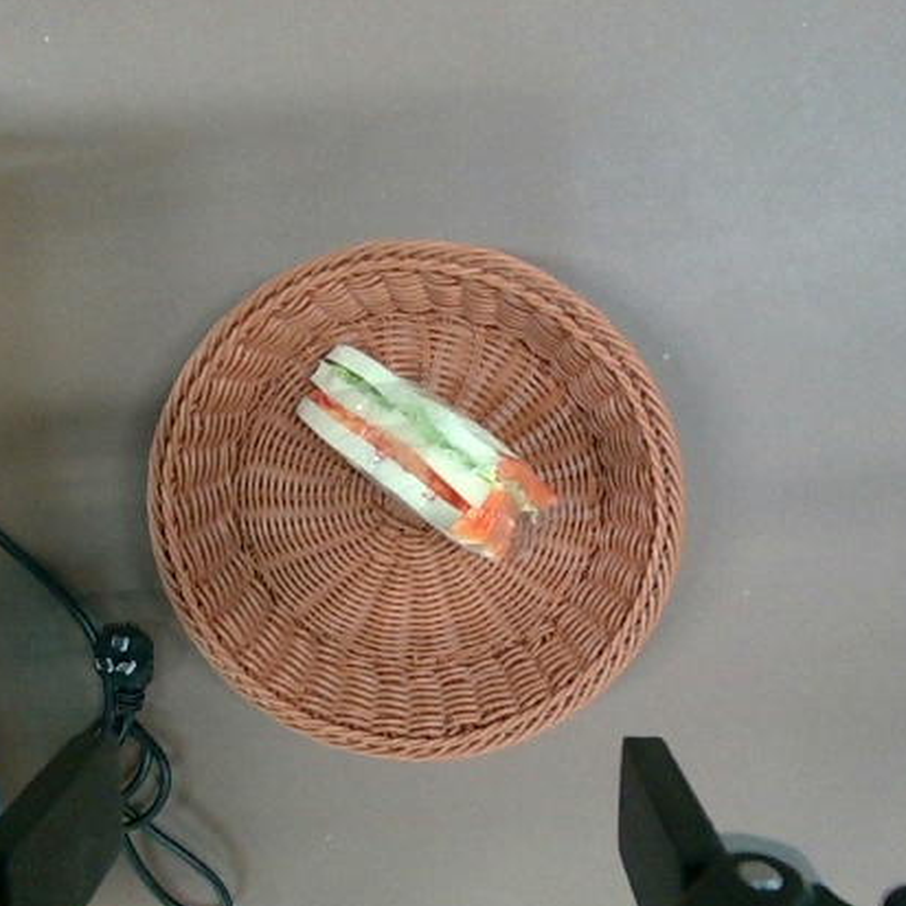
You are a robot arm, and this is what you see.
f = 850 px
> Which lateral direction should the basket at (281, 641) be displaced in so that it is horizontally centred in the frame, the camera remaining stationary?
right
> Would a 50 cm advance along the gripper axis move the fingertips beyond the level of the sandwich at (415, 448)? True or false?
true
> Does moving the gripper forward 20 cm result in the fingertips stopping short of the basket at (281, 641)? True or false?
true
